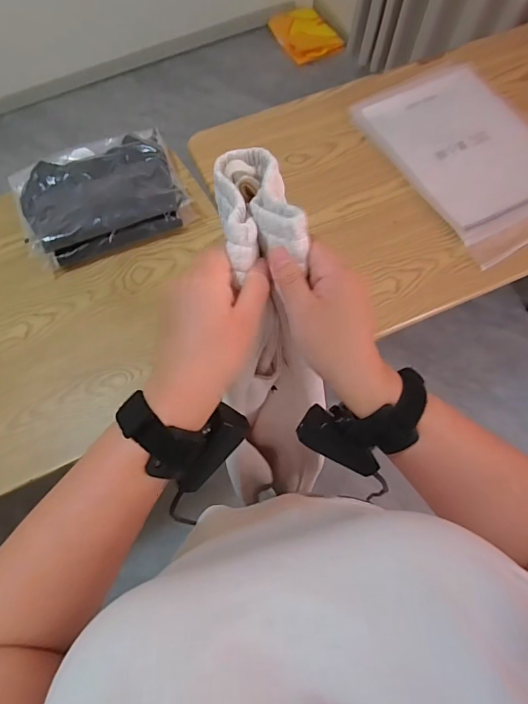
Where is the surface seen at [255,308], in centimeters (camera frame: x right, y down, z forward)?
(-0.7, -3.1, 30.3)

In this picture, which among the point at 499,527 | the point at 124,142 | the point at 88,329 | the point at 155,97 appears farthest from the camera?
the point at 155,97

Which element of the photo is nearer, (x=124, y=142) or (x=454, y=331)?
(x=124, y=142)

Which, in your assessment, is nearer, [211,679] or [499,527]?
[211,679]

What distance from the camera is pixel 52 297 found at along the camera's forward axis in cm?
80.4

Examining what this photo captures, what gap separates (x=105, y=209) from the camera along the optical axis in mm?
781

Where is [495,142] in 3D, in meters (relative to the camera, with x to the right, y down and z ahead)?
(0.499, -0.454, 0.943)

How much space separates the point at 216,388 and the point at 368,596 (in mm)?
152

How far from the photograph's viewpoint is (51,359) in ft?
2.52

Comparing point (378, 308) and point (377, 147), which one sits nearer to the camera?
point (378, 308)

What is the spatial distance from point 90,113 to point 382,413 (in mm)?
2157

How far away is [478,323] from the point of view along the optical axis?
165.3cm

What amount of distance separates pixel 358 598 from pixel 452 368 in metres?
1.44

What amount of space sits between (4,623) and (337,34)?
2873mm

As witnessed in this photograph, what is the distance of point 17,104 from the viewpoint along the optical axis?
1909 millimetres

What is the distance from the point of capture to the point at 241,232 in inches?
11.80

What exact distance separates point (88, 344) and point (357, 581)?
2.249 ft

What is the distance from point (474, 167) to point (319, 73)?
1.48 meters

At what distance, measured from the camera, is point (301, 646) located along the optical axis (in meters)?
0.19

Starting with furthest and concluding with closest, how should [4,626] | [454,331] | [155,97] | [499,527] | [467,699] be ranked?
[155,97] → [454,331] → [499,527] → [4,626] → [467,699]

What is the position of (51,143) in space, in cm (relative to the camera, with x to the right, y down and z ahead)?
(-96.7, -94.7, 190.0)

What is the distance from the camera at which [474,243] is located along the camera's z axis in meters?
0.86

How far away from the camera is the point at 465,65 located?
1029mm
